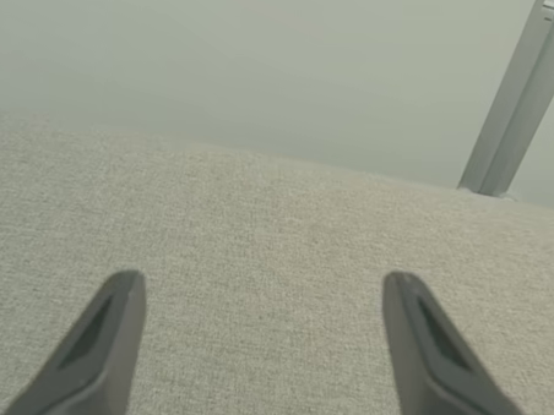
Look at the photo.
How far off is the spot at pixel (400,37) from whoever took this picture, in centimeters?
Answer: About 72.1 centimeters.
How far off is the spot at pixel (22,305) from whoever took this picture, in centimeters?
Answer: About 25.6 centimeters.
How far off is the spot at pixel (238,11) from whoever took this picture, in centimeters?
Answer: About 70.3 centimeters.
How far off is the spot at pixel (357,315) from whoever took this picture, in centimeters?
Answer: About 29.6 centimeters.
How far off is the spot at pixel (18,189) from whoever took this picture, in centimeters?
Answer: About 33.9 centimeters.
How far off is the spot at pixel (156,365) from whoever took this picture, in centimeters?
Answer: About 24.1 centimeters.
